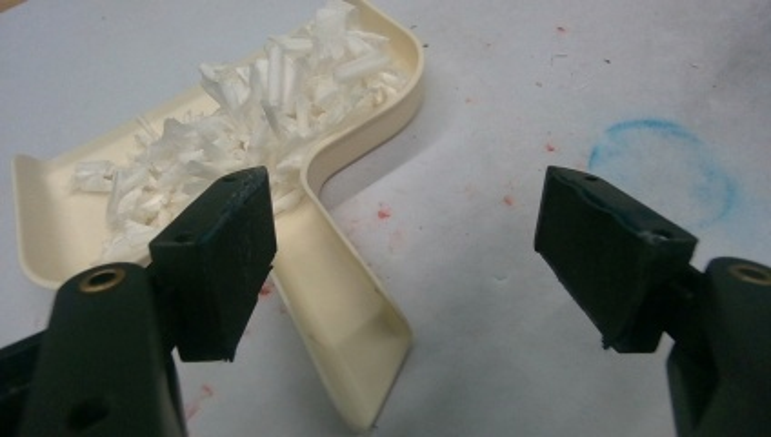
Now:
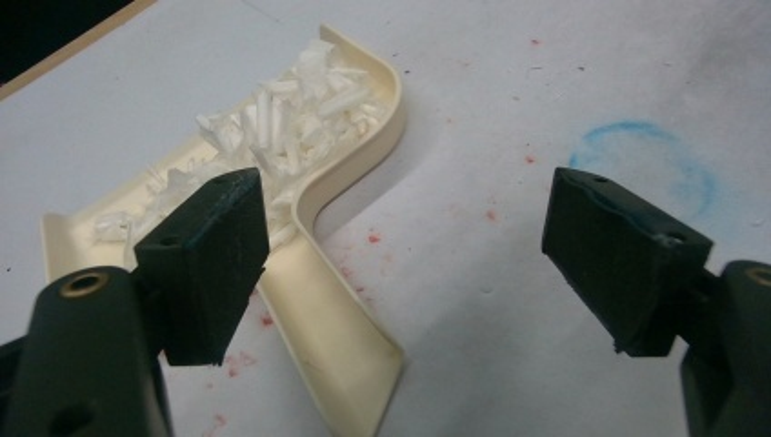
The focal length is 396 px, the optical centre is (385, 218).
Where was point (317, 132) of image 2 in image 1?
[331, 95]
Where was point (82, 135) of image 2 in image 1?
[61, 75]
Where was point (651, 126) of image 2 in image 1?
[675, 126]
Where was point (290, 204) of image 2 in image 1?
[298, 169]
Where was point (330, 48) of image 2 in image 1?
[349, 8]
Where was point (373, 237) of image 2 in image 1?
[383, 212]
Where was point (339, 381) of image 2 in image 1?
[340, 358]
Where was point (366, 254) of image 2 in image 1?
[374, 229]
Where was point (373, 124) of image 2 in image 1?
[391, 95]
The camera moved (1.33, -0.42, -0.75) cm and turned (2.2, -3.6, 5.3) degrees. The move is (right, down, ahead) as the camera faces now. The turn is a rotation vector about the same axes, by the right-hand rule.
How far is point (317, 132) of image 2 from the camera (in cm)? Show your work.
In image 1: (331, 95)
Lens distortion: small
Corrected for the turn = (331, 95) rotated by (-2.2, 3.6, -5.3) degrees = (346, 117)
Disparity in x = 346 − 317 = 29 px
Pixels from centre = 346 − 385 = -39 px
Depth = (focal length × move right − pixels from centre × move ahead) ÷ disparity = (396 × 1.33 − (-39) × (-0.75)) ÷ 29 = (526.68 − 29.25) ÷ 29 = 497.43 ÷ 29 = 17.2 cm
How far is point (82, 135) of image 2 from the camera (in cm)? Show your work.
In image 1: (61, 75)
Lens distortion: small
Corrected for the turn = (61, 75) rotated by (-2.2, 3.6, -5.3) degrees = (94, 126)
Disparity in x = 94 − 82 = 12 px
Pixels from centre = 94 − 385 = -291 px
Depth = (focal length × move right − pixels from centre × move ahead) ÷ disparity = (396 × 1.33 − (-291) × (-0.75)) ÷ 12 = (526.68 − 218.25) ÷ 12 = 308.43 ÷ 12 = 25.7 cm
